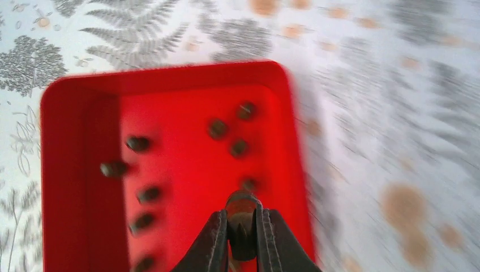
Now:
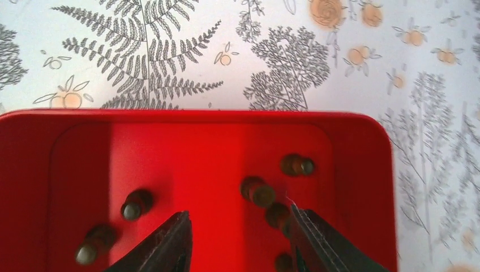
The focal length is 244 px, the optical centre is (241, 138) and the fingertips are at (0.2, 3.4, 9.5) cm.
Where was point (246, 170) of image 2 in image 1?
[213, 117]
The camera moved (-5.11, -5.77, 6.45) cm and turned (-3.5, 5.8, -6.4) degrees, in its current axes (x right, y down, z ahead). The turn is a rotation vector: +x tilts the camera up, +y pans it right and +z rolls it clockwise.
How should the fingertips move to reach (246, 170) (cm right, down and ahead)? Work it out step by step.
Match in image 1: (213, 117)
Lens distortion: small
Without the rotation = (213, 117) rotated by (3.5, -5.8, 6.4) degrees = (191, 97)
Parallax in y = 97 − 170 = -73 px
Pixels from centre = 97 − 138 = -41 px
Depth = (focal length × move down − pixels from centre × move ahead) ÷ parallax = (244 × (-5.77) − (-41) × 6.45) ÷ (-73) = (-1407.88 − (-264.45)) ÷ (-73) = -1143.43 ÷ (-73) = 15.7 cm
Right of the camera = (x − centre x) × depth ÷ focal length = (246 − 241) × 15.7 ÷ 244 = 0.3 cm
Down from the camera = (y − centre y) × depth ÷ focal length = (170 − 138) × 15.7 ÷ 244 = 2.1 cm
From the fingertips = (right, down, depth) − fingertips = (0.3, 2.1, 15.7) − (0.2, 3.4, 9.5) = (0.1, -1.3, 6.2) cm
Would closing now pinch that exact spot? no
